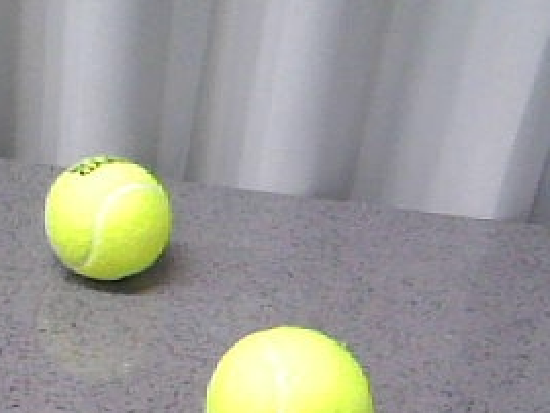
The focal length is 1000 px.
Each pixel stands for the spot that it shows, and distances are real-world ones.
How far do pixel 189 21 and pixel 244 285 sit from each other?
20.2cm

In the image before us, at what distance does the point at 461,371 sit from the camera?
51.9cm

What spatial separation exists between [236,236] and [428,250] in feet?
0.40

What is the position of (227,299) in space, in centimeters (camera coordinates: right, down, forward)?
(-2.5, 5.1, 54.7)

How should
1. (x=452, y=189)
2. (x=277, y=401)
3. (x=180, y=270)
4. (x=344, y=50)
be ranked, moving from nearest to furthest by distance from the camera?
(x=277, y=401), (x=180, y=270), (x=344, y=50), (x=452, y=189)

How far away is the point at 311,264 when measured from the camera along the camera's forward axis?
1.980ft

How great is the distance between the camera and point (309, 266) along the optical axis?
1.970 ft

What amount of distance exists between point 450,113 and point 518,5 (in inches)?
3.16

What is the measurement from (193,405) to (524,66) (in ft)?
1.12

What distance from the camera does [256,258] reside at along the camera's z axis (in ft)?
1.97

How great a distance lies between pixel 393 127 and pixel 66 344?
12.66 inches

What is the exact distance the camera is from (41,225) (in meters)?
0.59

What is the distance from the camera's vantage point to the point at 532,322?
0.58m

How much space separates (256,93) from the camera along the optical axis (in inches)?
26.95

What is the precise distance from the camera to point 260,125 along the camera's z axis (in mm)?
691

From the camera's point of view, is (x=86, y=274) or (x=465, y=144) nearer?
(x=86, y=274)

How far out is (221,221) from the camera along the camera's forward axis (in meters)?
0.64

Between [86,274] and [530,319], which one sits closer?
[86,274]

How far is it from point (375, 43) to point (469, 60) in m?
0.06

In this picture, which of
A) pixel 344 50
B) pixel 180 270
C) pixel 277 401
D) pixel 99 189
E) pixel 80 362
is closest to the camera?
pixel 277 401

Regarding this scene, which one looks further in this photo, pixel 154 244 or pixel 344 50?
pixel 344 50

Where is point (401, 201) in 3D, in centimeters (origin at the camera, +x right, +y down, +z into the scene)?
(8.9, -0.3, 73.0)

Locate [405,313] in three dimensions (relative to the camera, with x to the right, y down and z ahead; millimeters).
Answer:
(72, 60, 566)
